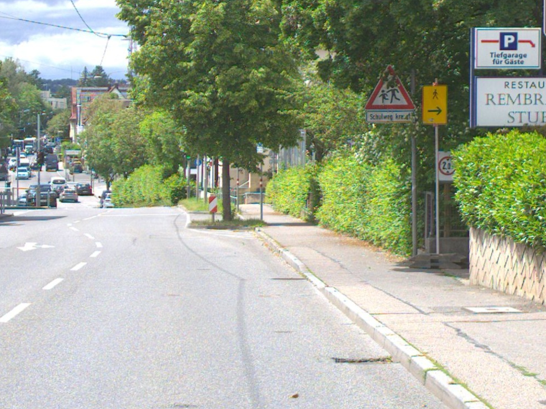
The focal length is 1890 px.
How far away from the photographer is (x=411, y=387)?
14.2 meters

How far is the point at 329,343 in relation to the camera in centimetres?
1790

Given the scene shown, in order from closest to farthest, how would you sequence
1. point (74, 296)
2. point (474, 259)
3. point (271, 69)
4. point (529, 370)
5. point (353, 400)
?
point (353, 400) → point (529, 370) → point (74, 296) → point (474, 259) → point (271, 69)

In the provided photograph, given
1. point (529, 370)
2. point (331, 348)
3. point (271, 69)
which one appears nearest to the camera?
point (529, 370)

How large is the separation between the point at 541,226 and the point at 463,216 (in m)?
10.2

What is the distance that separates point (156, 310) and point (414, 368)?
6.82 m

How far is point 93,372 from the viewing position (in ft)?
49.2

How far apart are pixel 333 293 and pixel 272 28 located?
34.2 meters

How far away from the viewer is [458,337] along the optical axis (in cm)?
1721

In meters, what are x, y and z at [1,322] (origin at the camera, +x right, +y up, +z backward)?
(-2.84, -1.22, -19.78)

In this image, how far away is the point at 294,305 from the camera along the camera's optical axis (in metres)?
23.4

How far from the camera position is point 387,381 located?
1469 cm

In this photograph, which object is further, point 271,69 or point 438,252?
point 271,69

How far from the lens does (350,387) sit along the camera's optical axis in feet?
46.4

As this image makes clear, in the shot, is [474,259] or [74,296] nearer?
[74,296]

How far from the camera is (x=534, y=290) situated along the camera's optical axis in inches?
882

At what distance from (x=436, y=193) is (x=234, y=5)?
1050 inches

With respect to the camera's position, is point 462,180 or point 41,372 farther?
point 462,180

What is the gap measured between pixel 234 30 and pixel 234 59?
95 cm

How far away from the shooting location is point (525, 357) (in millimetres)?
15463

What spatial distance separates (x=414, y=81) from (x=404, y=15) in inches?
74.1

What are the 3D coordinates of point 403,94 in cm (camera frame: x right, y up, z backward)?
(212, 179, -3093)

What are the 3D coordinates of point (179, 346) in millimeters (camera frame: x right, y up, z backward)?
(-855, -1295, -17316)
